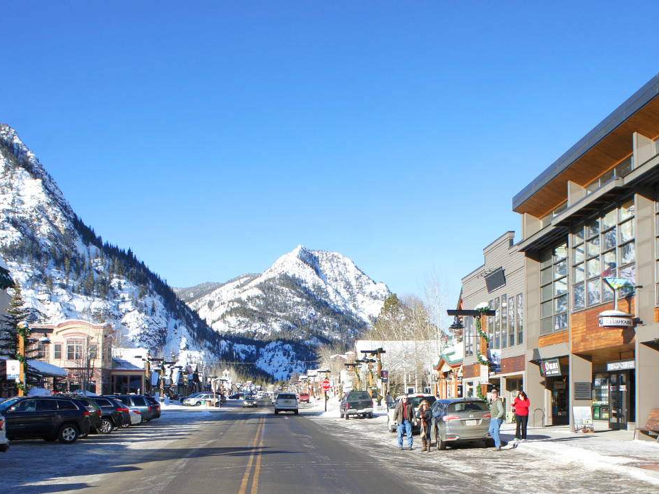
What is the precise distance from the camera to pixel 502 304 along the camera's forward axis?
139 ft

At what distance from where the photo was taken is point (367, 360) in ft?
242

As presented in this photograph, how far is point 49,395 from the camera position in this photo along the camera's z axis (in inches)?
1207

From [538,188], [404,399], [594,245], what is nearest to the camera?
[404,399]

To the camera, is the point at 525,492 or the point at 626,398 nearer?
the point at 525,492

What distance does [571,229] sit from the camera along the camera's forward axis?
32154 millimetres

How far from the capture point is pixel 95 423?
31.8 metres

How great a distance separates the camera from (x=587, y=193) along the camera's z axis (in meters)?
31.8

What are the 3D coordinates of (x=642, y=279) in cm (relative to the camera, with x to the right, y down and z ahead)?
(974, 102, 2586)

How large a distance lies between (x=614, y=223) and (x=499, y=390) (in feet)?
61.8

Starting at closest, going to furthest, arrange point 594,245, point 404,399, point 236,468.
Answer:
point 236,468 → point 404,399 → point 594,245

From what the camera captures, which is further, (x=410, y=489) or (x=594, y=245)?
(x=594, y=245)

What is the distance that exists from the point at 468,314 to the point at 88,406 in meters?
20.4

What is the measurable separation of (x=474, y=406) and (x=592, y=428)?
8.38m

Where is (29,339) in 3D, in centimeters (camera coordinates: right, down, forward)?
(-2006, 622, 5762)

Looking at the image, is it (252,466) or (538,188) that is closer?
(252,466)

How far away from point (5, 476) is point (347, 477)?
698cm

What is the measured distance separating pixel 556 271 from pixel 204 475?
2184cm

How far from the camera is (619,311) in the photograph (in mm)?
26172

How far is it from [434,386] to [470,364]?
24285 millimetres

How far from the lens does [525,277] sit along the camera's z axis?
124ft

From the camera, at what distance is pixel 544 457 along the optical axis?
21309mm

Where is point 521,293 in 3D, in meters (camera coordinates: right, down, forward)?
(8.88, 2.14, 38.62)
